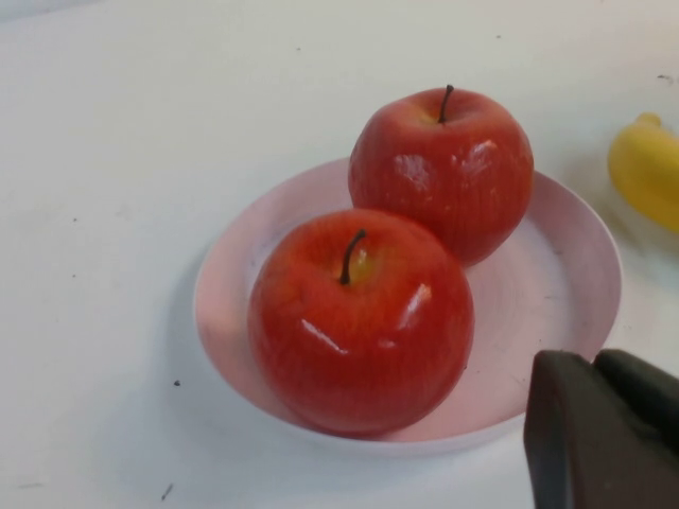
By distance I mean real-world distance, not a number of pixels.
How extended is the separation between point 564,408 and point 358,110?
0.365 metres

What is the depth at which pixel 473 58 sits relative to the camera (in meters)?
0.463

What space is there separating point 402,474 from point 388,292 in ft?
0.243

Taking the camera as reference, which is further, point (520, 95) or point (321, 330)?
point (520, 95)

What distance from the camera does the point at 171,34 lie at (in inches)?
22.39

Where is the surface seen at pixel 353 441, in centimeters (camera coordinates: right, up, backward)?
(0.6, -6.3, -23.3)

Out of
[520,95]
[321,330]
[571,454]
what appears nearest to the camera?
[571,454]

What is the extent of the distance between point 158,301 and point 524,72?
28.8cm

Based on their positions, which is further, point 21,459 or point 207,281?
point 207,281

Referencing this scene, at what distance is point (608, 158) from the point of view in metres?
0.336

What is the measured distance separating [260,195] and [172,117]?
12.6 centimetres

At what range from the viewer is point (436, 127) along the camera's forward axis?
10.31 inches

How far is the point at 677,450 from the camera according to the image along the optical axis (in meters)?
0.080

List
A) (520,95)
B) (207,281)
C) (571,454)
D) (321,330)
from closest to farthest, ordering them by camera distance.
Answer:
(571,454), (321,330), (207,281), (520,95)

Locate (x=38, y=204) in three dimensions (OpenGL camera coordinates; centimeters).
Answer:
(-18.3, 4.0, -40.0)

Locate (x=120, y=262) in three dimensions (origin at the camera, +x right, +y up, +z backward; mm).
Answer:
(-116, 3, -349)

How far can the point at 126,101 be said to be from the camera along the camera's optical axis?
19.12 inches

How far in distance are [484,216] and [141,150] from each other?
261 millimetres

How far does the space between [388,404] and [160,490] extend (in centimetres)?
9.8

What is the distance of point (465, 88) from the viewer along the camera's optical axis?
435 millimetres

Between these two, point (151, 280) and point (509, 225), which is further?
point (151, 280)

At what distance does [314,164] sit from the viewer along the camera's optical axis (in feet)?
1.289

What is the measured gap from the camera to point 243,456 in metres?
0.252
